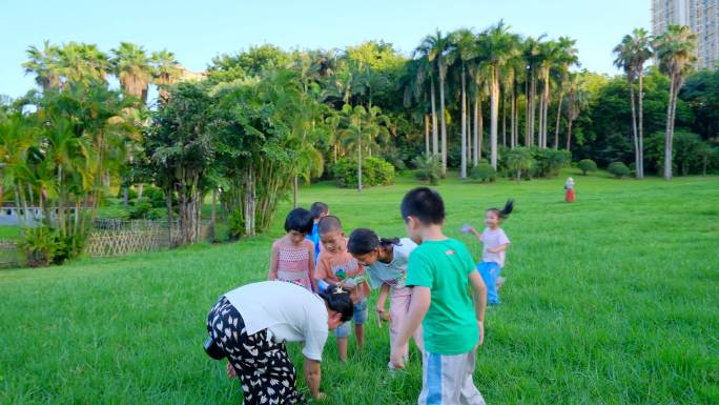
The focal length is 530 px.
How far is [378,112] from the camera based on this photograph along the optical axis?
5041 centimetres

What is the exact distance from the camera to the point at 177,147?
1702cm

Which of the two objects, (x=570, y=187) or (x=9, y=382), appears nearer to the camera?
(x=9, y=382)

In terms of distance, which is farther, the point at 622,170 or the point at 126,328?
the point at 622,170

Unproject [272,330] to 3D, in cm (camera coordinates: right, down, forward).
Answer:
(-51, 76, 310)

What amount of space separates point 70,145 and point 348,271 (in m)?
13.8

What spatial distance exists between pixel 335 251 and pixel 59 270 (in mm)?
11453

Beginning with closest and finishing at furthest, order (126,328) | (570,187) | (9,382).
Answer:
(9,382) < (126,328) < (570,187)

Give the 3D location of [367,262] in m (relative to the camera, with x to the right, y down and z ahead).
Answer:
(0.06, 0.43, 3.79)

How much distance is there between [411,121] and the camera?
186ft

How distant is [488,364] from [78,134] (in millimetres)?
15717

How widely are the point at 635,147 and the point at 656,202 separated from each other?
34.7 meters

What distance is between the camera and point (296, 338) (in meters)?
3.25

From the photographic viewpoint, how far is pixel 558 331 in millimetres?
4742

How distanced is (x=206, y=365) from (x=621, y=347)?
11.2 feet

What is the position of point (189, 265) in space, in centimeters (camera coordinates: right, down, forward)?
(-354, 131, 1095)

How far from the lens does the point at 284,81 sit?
792 inches

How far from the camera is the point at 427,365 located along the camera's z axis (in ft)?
9.75

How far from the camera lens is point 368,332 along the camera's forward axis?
16.6 feet

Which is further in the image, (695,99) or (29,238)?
(695,99)

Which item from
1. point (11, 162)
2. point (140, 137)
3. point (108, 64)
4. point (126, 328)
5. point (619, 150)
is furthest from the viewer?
point (619, 150)

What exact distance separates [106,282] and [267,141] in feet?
34.6

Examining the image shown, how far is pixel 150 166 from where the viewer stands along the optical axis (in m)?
18.0
